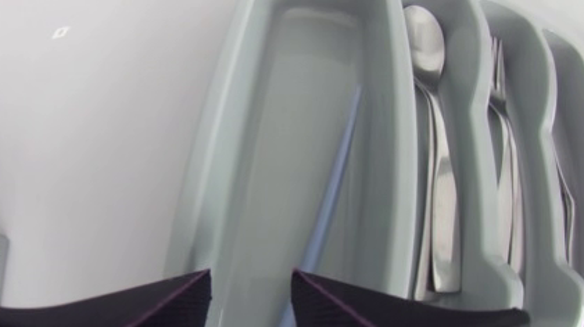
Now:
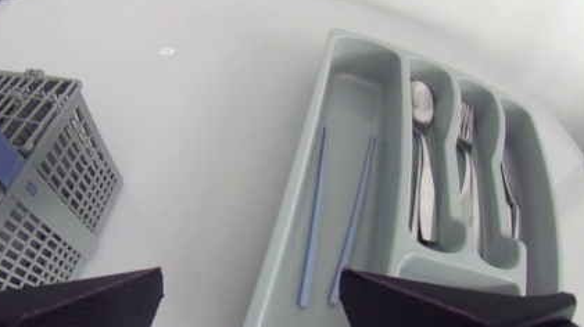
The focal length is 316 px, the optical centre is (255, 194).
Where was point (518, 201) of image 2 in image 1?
[571, 188]
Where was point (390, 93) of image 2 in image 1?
[372, 28]
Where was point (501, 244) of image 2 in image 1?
[554, 282]
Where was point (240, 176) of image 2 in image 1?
[136, 214]
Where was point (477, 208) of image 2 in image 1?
[520, 210]
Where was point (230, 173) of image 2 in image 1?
[123, 211]
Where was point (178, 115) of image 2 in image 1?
[61, 125]
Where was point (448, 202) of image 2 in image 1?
[479, 221]
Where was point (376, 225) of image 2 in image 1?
[355, 283]
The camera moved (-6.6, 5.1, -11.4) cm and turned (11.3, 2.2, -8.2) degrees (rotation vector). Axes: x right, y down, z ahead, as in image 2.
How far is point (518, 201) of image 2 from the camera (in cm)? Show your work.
Match in image 1: (571, 188)
Lens distortion: too large to triangulate
Estimated depth ≈ 26.6 cm
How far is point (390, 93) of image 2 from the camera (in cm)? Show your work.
Match in image 1: (372, 28)
Lens distortion: too large to triangulate
Estimated depth ≈ 31.0 cm
